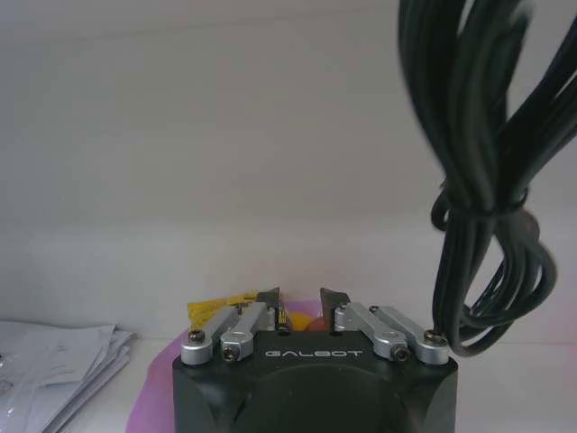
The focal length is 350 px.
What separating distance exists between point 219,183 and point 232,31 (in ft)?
0.50

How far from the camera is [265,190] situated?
388 mm

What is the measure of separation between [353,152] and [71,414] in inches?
14.84

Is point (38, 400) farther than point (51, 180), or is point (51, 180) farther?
point (51, 180)

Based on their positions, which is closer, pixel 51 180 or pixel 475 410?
pixel 475 410

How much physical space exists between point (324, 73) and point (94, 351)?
1.316ft

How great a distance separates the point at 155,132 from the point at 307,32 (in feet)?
0.61

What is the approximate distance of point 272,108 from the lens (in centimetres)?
35.7

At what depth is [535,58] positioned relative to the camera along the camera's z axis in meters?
0.30

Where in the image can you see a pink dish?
(148, 411)

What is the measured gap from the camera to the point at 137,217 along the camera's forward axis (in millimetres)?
413

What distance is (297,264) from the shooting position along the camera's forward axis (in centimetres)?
40.9

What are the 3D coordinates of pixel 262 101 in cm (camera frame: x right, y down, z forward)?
(-2.1, -11.9, 35.6)

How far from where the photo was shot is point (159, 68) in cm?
35.8

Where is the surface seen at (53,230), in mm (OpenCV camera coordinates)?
(-283, 14, 429)

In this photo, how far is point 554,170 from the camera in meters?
0.33

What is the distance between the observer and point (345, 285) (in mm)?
406

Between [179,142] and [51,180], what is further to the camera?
[51,180]
